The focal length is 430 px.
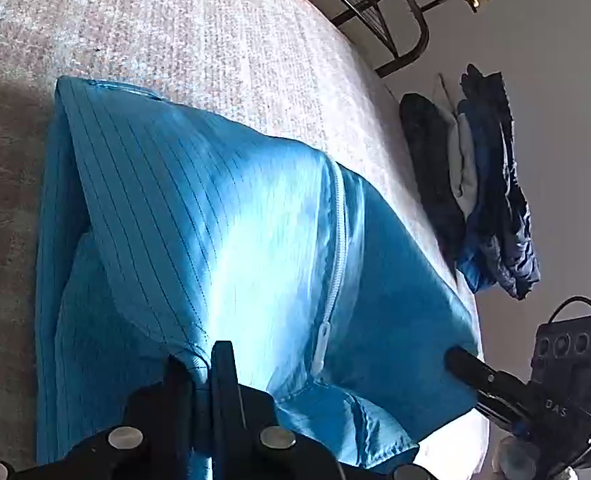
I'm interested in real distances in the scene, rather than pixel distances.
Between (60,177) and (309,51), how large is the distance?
1.272 feet

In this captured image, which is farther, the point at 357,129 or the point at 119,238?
the point at 357,129

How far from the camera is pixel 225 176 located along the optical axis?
14.8 cm

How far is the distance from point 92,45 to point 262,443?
9.95 inches

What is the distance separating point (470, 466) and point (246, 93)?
67.9 cm

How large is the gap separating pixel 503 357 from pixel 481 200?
2.780 feet

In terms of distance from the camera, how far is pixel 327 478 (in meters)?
0.067

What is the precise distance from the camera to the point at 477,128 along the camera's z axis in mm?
651

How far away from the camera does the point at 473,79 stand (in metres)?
0.702

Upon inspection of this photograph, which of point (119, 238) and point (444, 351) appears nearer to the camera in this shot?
point (119, 238)

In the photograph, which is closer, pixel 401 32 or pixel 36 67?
pixel 36 67

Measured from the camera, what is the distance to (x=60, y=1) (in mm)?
219

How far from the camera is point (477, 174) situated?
2.083 feet

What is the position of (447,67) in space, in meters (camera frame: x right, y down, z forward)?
(0.647, -0.681, 1.599)

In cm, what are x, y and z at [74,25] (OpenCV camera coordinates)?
(-13.1, -13.8, 22.3)

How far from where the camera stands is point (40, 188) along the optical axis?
183 millimetres

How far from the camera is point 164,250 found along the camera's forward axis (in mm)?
121
